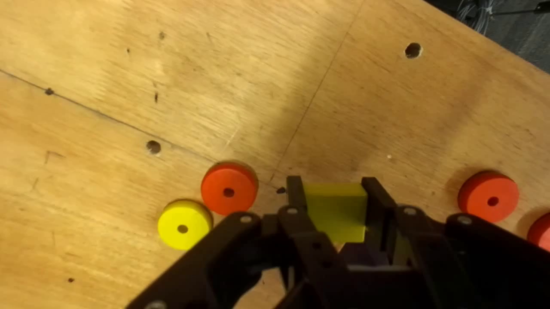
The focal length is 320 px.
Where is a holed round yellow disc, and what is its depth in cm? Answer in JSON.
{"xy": [185, 217], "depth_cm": 20.7}
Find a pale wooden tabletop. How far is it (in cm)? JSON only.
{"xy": [107, 51], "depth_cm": 17.8}
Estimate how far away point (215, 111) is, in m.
0.19
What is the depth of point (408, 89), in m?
0.19
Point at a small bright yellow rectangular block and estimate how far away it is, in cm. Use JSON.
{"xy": [336, 210], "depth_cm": 15.3}
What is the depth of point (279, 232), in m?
0.12
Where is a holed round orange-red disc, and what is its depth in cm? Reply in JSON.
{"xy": [219, 189], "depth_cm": 19.9}
